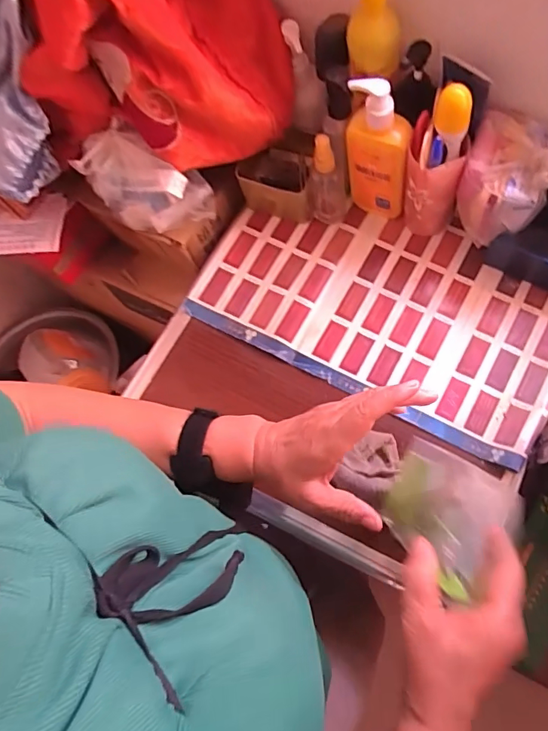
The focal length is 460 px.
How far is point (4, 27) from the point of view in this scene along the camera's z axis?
56.3 centimetres

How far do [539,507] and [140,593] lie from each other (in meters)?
0.591

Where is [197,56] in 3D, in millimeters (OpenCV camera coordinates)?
(-67, -309, 531)

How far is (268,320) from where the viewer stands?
2.038 ft

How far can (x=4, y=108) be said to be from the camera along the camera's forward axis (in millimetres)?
599

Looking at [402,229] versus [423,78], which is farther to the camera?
[402,229]

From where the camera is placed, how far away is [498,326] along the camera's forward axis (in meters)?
0.553

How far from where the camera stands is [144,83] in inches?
21.76

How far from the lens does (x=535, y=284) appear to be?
560 mm

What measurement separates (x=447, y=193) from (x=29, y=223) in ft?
1.851

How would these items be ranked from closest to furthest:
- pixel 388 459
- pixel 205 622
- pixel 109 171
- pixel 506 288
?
pixel 205 622 → pixel 388 459 → pixel 506 288 → pixel 109 171

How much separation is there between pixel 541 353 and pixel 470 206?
0.649 ft

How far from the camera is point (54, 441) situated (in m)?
0.283

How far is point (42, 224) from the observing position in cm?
73.4

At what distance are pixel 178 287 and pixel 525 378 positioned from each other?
0.508m

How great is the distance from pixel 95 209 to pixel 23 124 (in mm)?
141

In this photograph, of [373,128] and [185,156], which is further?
[185,156]

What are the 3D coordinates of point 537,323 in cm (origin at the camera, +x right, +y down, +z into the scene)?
(33.7, -5.2, 54.2)

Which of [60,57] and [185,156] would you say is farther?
[185,156]

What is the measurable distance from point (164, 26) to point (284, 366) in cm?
36.1

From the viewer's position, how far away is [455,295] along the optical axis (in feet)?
1.914

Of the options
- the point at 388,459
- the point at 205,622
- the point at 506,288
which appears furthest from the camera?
the point at 506,288

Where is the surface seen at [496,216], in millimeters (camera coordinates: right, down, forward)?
(255, -166, 502)
